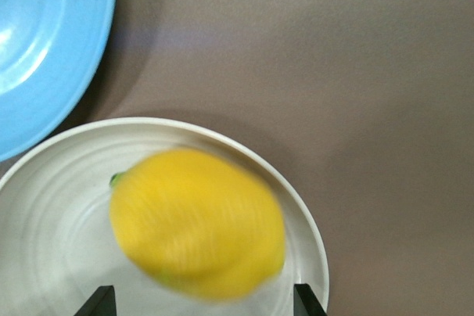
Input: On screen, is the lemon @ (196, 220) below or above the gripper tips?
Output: Above
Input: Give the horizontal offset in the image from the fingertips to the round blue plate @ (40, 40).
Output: Left by 83 mm
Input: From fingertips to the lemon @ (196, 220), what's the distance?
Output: Roughly 44 mm
